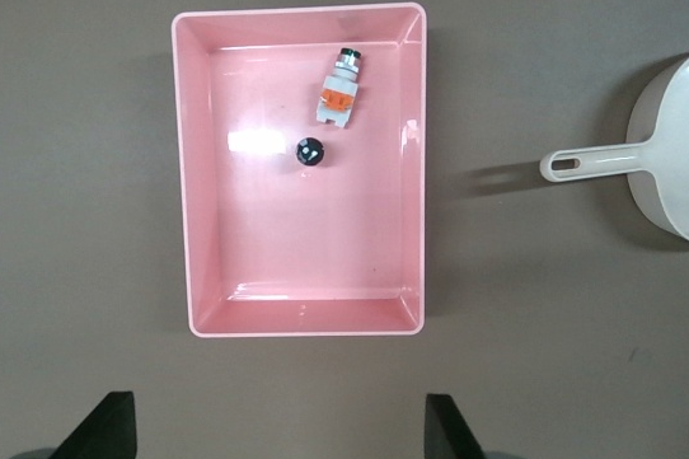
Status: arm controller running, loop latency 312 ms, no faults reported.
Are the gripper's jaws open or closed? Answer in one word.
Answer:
Open
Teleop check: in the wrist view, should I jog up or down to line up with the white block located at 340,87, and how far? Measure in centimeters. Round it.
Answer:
up 19 centimeters
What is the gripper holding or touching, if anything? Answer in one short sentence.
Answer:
The gripper isn't holding or touching anything.
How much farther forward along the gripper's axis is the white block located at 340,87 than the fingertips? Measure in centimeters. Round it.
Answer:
about 39 centimeters
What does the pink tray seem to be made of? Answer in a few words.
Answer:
Shiny plastic
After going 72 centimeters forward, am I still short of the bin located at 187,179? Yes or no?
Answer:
no
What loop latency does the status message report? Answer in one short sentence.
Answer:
The reported loop latency is 312 ms.
